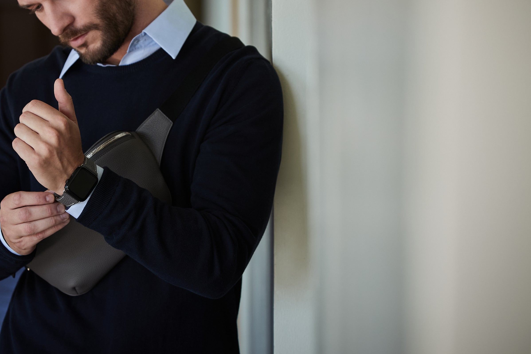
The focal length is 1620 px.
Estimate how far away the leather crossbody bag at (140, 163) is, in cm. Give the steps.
Edges: (217, 43), (85, 293)
Actual size ≈ 37.1 cm
Apparent size = √((217 − 85)² + (293 − 43)²) = 283 px
Depth = focal length × actual size ÷ apparent size = 1620 × 37.1 ÷ 283 = 212.4 cm
